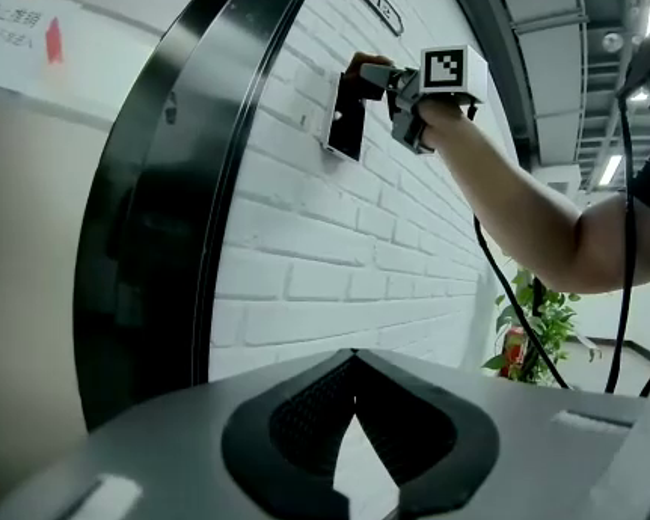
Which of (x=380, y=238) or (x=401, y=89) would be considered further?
(x=380, y=238)

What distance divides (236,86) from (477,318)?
1.445 metres

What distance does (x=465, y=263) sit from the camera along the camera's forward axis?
873 millimetres

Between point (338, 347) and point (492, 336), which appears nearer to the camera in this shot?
point (338, 347)

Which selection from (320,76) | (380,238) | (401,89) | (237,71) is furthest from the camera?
(380,238)

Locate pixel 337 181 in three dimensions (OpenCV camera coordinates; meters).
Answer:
(0.019, -0.135, 0.376)

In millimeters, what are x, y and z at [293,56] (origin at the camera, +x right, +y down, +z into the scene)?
(-61, -325, 288)

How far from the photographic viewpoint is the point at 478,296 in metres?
1.104

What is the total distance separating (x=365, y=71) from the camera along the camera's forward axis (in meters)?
0.294

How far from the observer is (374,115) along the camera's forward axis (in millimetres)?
425

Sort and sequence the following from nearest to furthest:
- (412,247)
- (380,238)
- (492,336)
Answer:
(380,238)
(412,247)
(492,336)

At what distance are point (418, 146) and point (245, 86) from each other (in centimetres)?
25.8

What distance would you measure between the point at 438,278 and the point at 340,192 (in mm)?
488

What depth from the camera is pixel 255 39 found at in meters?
0.209

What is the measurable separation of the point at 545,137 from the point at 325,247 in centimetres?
390.5

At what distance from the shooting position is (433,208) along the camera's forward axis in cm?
62.8

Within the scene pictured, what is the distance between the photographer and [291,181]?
32.1 centimetres

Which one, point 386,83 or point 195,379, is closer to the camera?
point 195,379

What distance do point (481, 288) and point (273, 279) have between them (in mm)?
1280

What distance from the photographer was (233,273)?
28.2cm

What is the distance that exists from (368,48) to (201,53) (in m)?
0.413

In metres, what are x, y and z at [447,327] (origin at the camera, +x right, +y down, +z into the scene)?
(0.464, 0.271, 0.788)

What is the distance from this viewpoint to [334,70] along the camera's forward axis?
0.343m
